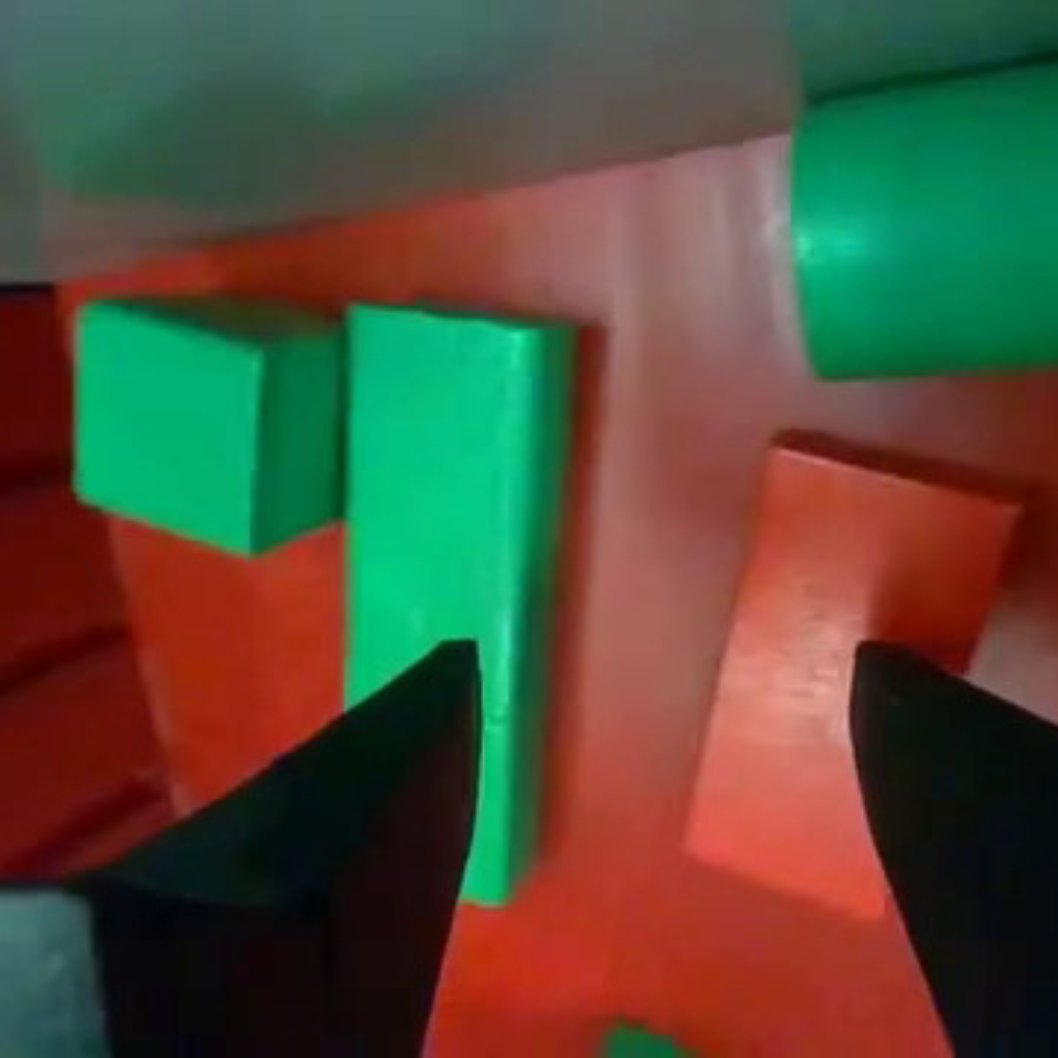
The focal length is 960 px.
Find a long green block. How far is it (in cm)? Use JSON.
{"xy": [462, 377], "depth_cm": 13.1}
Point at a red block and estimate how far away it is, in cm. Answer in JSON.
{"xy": [880, 545], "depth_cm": 12.3}
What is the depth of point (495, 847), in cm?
14.8
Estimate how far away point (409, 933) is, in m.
0.07
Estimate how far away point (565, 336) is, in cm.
13.5
